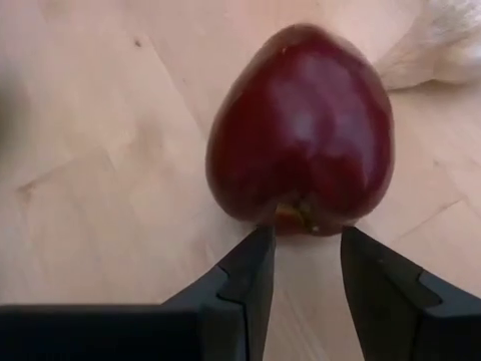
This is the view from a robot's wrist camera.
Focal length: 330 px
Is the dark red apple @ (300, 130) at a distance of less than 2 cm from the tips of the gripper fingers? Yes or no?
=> no
